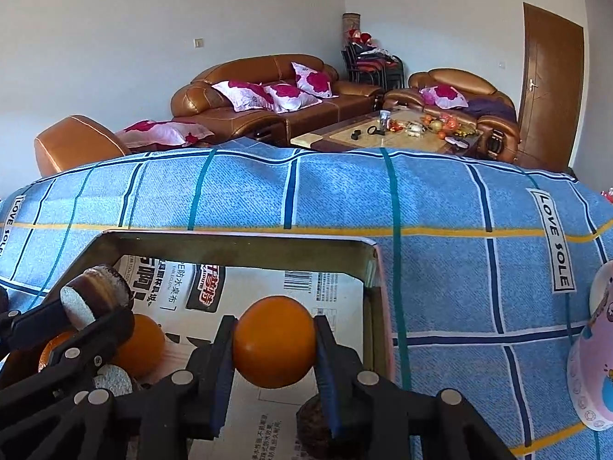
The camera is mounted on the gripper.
Q: What would you say the width of the small orange @ (274, 339) is in centimetres?
A: 3.1 cm
Q: Camera-to-small orange @ (274, 339) range in centimetres?
A: 9.7 cm
Q: how far between the small orange @ (274, 339) and the blue checked cloth @ (479, 310)
[centimetres]
A: 15.2 cm
Q: depth from camera for the blue checked cloth
[centimetres]
A: 15.2 cm
